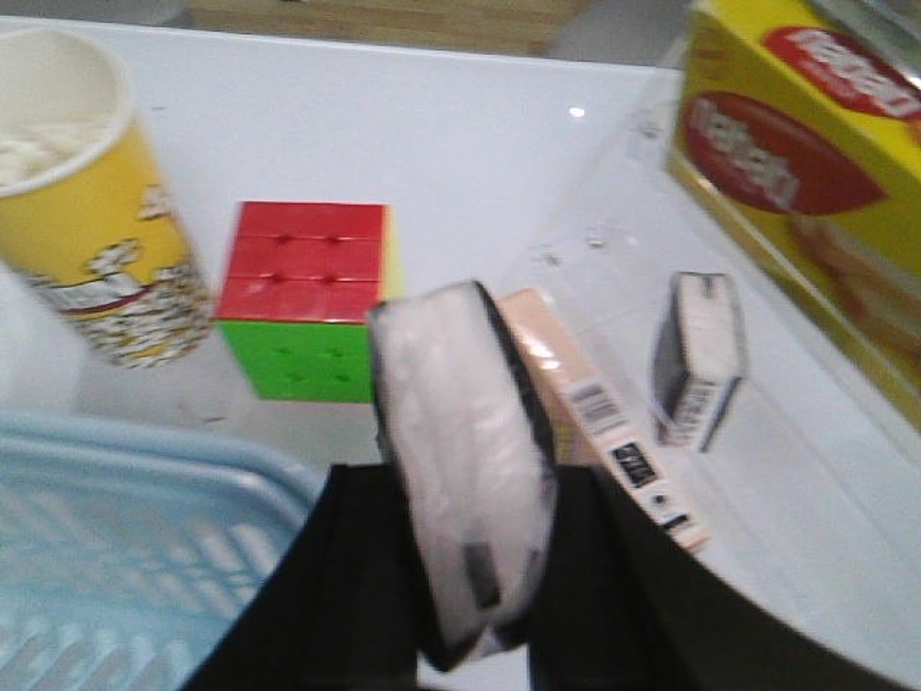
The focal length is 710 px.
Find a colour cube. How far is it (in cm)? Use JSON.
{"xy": [311, 265], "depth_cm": 39.3}
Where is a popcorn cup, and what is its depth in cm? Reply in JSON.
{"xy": [91, 231], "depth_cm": 34.7}
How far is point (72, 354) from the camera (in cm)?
46.5
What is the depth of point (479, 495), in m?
0.094
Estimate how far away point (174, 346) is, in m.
0.452
